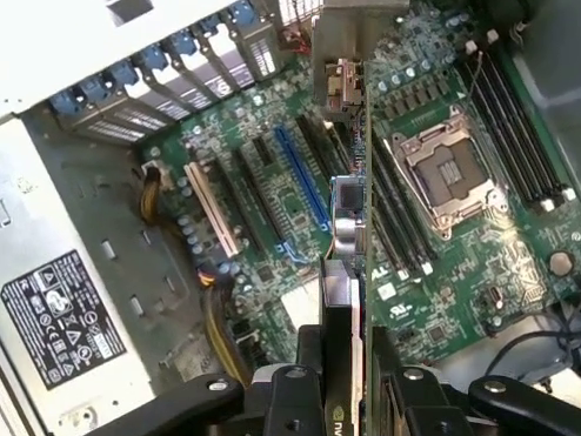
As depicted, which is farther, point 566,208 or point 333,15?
point 566,208

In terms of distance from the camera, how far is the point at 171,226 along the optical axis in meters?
0.399

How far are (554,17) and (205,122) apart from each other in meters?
0.281

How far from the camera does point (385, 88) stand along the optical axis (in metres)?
0.382

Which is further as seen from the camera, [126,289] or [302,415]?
[126,289]

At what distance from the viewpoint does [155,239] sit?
1.211 feet

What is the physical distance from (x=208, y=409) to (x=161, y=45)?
0.239 metres

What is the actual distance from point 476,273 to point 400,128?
0.464ft

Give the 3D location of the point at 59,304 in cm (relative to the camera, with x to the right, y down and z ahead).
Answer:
(-12.9, 4.8, 26.6)

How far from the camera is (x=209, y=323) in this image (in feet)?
1.069

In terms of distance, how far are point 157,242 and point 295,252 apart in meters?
0.114

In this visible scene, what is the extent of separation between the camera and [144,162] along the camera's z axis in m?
0.407

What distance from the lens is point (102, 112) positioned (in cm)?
29.7

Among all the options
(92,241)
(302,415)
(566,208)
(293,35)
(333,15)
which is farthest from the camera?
(566,208)

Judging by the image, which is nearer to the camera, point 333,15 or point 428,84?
point 333,15

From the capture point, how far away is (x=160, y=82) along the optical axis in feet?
0.981

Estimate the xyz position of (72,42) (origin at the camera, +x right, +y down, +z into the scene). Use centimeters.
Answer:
(-20.0, -16.1, 42.5)

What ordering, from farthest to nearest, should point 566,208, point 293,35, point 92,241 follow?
point 566,208, point 293,35, point 92,241

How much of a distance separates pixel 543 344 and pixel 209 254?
306mm

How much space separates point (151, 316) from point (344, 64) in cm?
21.3

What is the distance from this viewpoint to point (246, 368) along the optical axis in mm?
340

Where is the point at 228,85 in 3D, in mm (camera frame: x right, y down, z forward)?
(-49, -106, 370)

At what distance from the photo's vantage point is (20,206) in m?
0.263
